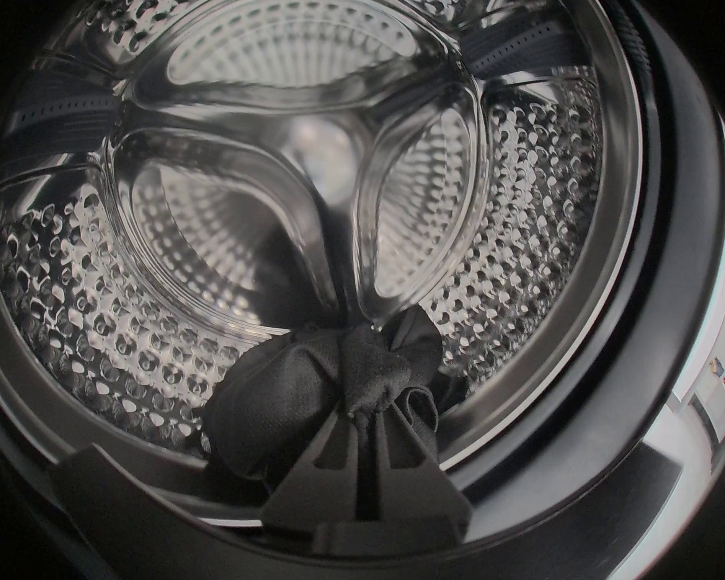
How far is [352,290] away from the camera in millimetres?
262

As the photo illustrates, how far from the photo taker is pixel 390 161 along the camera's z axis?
0.634 feet

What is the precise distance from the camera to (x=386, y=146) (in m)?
0.181

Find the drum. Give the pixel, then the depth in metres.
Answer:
[223, 187], 0.160 metres

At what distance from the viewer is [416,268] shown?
0.299m

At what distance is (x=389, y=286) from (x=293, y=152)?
8.41 inches

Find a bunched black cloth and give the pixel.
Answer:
(286, 392)

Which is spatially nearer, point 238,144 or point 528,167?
point 238,144

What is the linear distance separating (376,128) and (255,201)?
0.471 feet

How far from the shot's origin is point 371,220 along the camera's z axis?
0.220 metres

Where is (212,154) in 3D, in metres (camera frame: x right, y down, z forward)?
(-0.145, -0.131, 0.140)

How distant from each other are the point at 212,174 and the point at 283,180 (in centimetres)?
7.7

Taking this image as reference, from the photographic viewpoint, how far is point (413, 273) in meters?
0.301

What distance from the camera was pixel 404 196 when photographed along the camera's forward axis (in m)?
0.234

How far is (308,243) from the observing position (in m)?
0.208

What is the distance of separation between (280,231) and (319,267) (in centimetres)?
5.9

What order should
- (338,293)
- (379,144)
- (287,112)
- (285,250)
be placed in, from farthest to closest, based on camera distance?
(338,293), (285,250), (379,144), (287,112)

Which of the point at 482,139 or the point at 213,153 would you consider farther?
the point at 482,139

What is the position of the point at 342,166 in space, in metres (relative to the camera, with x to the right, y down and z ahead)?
(-0.019, -0.119, 0.172)
